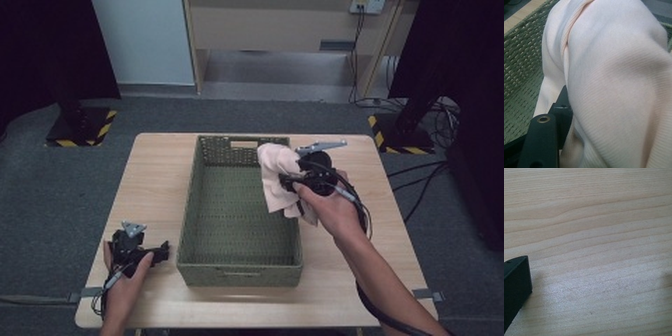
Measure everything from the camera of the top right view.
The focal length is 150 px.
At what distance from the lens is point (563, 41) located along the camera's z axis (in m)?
0.08

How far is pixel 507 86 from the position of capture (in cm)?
31.6

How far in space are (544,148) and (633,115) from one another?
3.7 cm

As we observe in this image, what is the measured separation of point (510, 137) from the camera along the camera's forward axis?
289 millimetres

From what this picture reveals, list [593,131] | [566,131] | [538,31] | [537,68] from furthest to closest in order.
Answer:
[537,68]
[538,31]
[566,131]
[593,131]

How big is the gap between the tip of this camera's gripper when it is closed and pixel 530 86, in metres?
0.27

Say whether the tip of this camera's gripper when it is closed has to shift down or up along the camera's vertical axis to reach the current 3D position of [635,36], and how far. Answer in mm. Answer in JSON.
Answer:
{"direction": "up", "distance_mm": 26}

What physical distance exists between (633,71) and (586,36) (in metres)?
0.03

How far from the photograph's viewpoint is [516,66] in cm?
31.2

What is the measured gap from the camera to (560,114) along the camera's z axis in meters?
0.09

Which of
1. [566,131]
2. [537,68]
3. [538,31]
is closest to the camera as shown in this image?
[566,131]

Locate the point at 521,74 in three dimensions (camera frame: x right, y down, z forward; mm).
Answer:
(-144, -21, 334)

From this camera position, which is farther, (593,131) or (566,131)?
(566,131)

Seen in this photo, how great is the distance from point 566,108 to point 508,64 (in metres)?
0.26

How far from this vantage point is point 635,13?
0.232 feet

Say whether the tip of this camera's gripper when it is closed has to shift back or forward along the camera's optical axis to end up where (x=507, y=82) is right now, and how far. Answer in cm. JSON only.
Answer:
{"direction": "forward", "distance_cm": 19.8}

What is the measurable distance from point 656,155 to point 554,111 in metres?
0.05

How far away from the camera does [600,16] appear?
7.6 cm

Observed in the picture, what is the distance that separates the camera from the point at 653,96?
0.203 feet

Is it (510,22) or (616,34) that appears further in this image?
(510,22)

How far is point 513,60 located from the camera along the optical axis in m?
0.30

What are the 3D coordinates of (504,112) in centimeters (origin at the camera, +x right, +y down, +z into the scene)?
(-17.3, 6.0, 31.7)

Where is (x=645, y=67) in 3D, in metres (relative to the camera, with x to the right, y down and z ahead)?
(0.023, -0.007, 0.061)

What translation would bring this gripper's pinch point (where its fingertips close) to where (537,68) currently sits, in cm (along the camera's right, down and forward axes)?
(-13.3, -4.4, 25.6)

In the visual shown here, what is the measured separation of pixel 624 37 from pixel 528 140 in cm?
5.7

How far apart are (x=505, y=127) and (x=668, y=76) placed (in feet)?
1.06

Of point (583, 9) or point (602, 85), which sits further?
point (583, 9)
